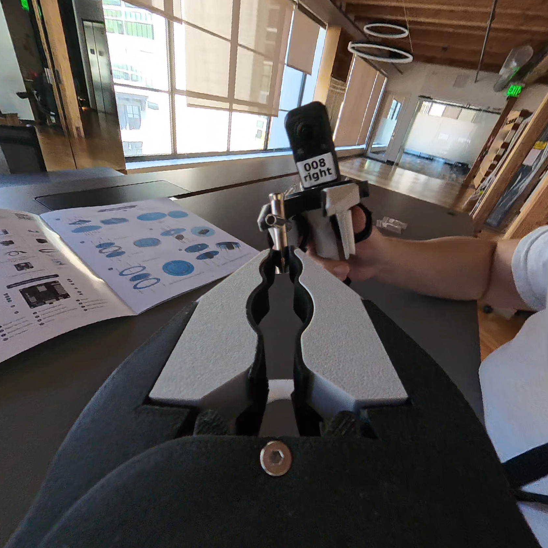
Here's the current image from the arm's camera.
Which is the more distant of the open instruction booklet seen at (89,266) and the spot at (142,410)? the open instruction booklet seen at (89,266)
Which of the spot at (237,76) and the spot at (151,27) is the camera farther from? the spot at (237,76)
Which has the lower depth value, the spot at (106,91) or the spot at (443,341)? the spot at (443,341)
Judge whether the spot at (238,392) lies more than 0.04 metres away from the camera. yes
